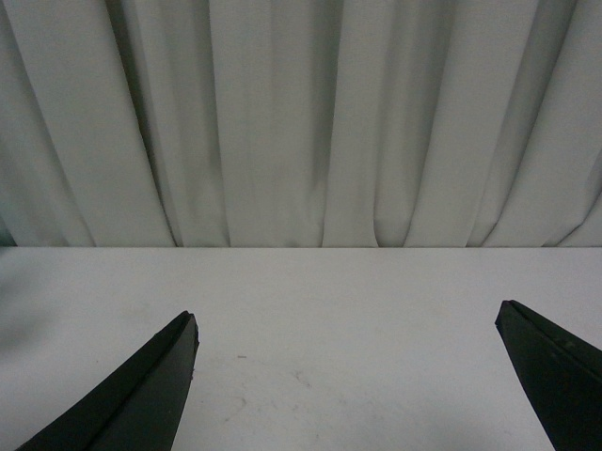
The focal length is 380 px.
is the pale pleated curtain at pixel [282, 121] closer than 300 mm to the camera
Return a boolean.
False

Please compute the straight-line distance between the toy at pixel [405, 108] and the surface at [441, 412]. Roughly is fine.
I can't see the toy here.

